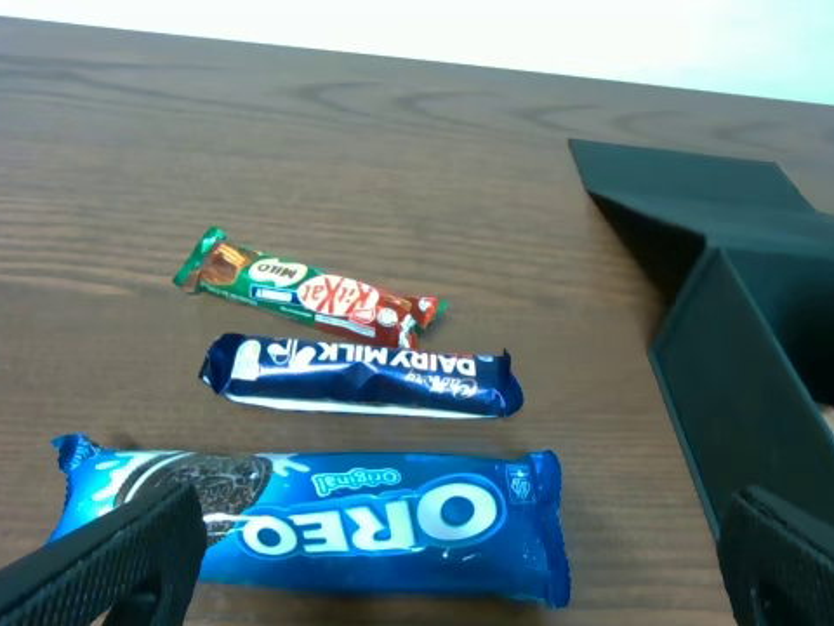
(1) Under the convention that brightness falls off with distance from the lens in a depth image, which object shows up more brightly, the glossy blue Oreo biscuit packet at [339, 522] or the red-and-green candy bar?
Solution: The glossy blue Oreo biscuit packet
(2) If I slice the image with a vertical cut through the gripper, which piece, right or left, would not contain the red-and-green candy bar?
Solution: Right
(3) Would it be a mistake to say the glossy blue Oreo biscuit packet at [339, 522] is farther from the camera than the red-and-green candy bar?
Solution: Yes
